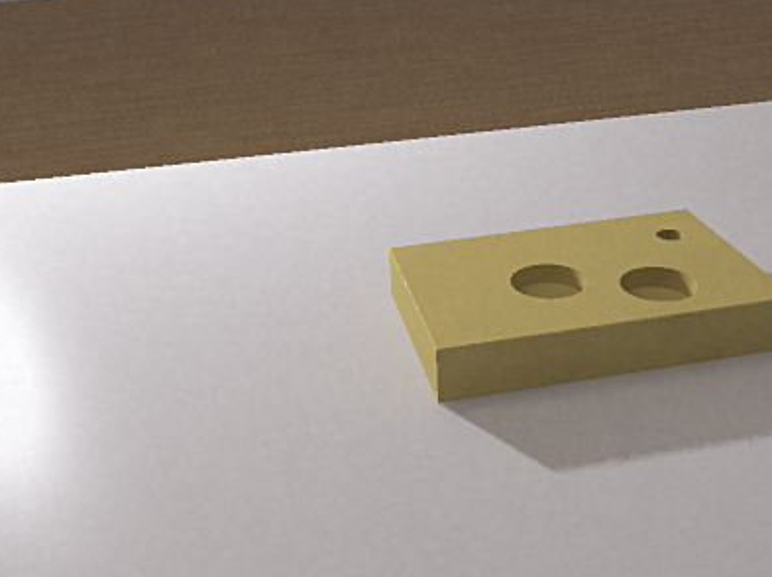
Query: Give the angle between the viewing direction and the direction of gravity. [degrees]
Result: Roughly 62 degrees.
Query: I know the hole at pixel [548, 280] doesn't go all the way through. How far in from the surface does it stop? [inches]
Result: Roughly 0.3 inches.
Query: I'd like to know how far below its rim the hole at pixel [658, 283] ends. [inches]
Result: Roughly 0.3 inches.
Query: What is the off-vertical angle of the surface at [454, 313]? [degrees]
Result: Roughly 90 degrees.
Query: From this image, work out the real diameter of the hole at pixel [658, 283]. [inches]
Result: Roughly 1.0 inches.
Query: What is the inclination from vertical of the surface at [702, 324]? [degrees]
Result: Roughly 0 degrees.
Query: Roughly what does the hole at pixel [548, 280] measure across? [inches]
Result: Roughly 1.0 inches.
